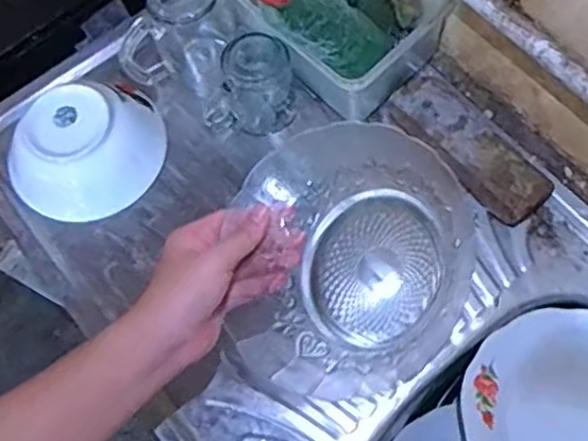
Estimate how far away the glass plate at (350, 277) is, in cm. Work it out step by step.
Endpoints: (347, 122), (347, 398)
Actual span ≈ 21.5 cm
Apparent span = 398 − 122 = 276 px
Focal length ≈ 710 px
Distance = focal length × actual span ÷ apparent span = 710 × 21.5 ÷ 276 = 55.3 cm
